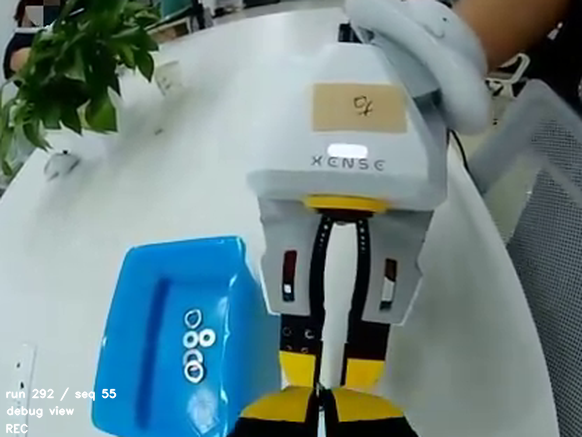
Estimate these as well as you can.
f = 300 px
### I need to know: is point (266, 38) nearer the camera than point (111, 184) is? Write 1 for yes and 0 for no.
0

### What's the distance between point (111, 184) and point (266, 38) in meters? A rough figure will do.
roughly 0.74 meters

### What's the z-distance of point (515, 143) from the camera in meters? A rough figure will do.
roughly 0.27 meters

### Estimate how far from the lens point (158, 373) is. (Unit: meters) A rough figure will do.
roughly 0.22 meters

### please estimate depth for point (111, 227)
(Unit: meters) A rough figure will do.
roughly 0.36 meters

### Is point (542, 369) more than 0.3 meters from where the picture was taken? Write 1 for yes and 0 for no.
0

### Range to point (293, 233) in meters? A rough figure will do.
roughly 0.15 meters

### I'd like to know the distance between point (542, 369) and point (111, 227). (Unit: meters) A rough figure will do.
roughly 0.52 meters

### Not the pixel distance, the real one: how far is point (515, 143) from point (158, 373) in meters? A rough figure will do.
roughly 0.45 meters

